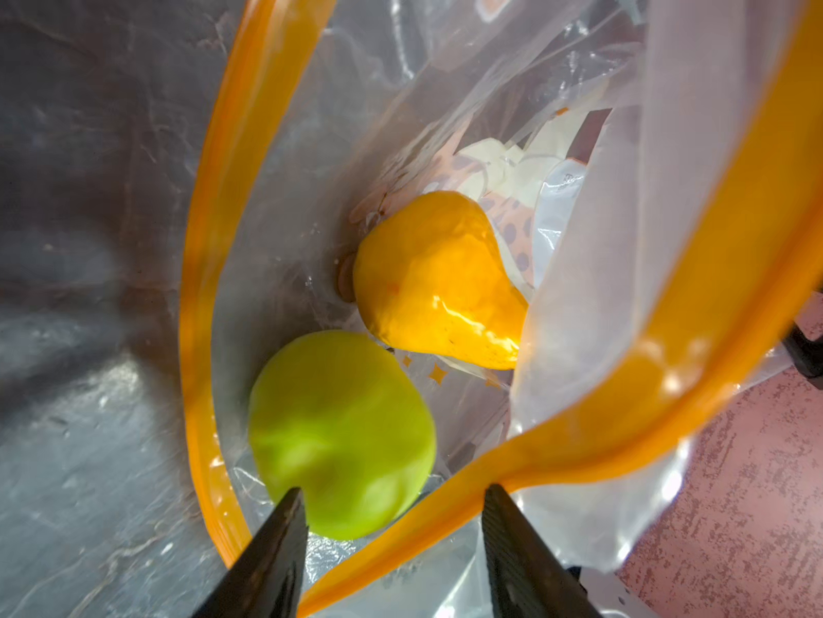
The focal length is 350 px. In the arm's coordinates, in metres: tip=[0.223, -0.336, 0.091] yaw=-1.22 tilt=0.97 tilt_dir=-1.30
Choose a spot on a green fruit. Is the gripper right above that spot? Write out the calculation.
Green fruit: at (341, 428)
Going straight down, the gripper lands at: (271, 415)
Gap right in the picture ~ 0.012 m
Gap up in the picture ~ -0.004 m
Picture right, in the arm's axes = (cos(yaw), sin(yaw)) = (cos(-1.22), sin(-1.22)) = (0.344, -0.939)
Picture up, in the arm's axes = (-sin(yaw), cos(yaw)) = (0.939, 0.344)
Move = gap right * picture right + gap up * picture up = 0.012 * (0.344, -0.939) + (-0.004) * (0.939, 0.344) = (0.000, -0.013) m
New position = tip + move = (0.223, -0.336) + (0.000, -0.013) = (0.223, -0.349) m
Distance to move = sqrt(0.000**2 + (-0.013)**2) = 0.013 m
Lined up (within 0.02 m)? 0.013 < 0.02, so yes
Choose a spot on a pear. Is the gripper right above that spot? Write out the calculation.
Pear: at (434, 277)
Going straight down, the gripper lands at: (271, 415)
Gap right in the picture ~ 0.071 m
Gap up in the picture ~ 0.027 m
Picture right, in the arm's axes = (cos(yaw), sin(yaw)) = (cos(-1.22), sin(-1.22)) = (0.344, -0.939)
Picture up, in the arm's axes = (-sin(yaw), cos(yaw)) = (0.939, 0.344)
Move = gap right * picture right + gap up * picture up = 0.071 * (0.344, -0.939) + 0.027 * (0.939, 0.344) = (0.050, -0.057) m
New position = tip + move = (0.223, -0.336) + (0.050, -0.057) = (0.273, -0.393) m
Distance to move = sqrt(0.050**2 + (-0.057)**2) = 0.076 m
Lined up (within 0.02 m)? 0.076 >= 0.02, so no
